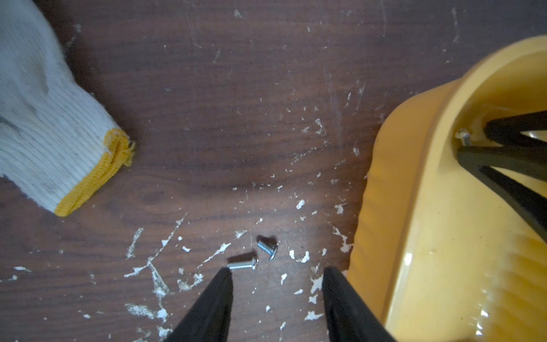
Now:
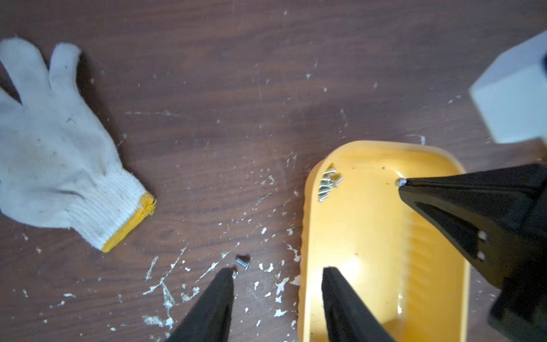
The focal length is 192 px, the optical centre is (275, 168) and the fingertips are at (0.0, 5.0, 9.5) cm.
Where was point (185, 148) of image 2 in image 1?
[179, 58]
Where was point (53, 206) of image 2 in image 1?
out of view
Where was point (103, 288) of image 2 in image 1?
[67, 264]
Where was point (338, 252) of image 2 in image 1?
[410, 244]
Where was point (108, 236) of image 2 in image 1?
[63, 193]
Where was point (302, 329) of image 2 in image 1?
out of view
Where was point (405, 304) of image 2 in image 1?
[489, 324]
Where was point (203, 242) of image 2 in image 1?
[209, 213]
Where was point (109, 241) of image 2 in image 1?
[65, 201]
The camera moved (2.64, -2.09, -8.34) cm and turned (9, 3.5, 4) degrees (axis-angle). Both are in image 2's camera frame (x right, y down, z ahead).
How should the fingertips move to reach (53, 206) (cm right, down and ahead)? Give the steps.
In image 1: out of view, so can't triangulate
Depth by eye ≈ 18.1 cm
Right of the camera ≈ -21.1 cm
Down from the camera ≈ 3.3 cm
From the fingertips = (right, down, depth) - fingertips = (-21.1, 3.3, 18.1) - (0.0, 5.0, 9.5) = (-21.1, -1.7, 8.6) cm
If I closed now, would that point be between the fingertips? no
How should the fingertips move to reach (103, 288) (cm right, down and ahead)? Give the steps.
In image 1: (67, 264)
Lens distortion: small
With the camera's turn undone = (67, 264) rotated by (-9, -3.5, -4) degrees = (23, 333)
Shift in x = 23 - 103 = -80 px
Pixels from centre = 23 - 275 = -252 px
Depth = (focal length · move right - pixels from centre · move ahead) / shift = (192 · 2.64 - (-252) · (-8.34)) / (-80) = (506.88 - 2101.68) / (-80) = -1594.8 / (-80) = 19.9 cm
Right of the camera ≈ -17.9 cm
Down from the camera ≈ 11.6 cm
From the fingertips = (right, down, depth) - fingertips = (-17.9, 11.6, 19.9) - (0.0, 5.0, 9.5) = (-17.9, 6.6, 10.4) cm
If I closed now, would that point be between the fingertips? no
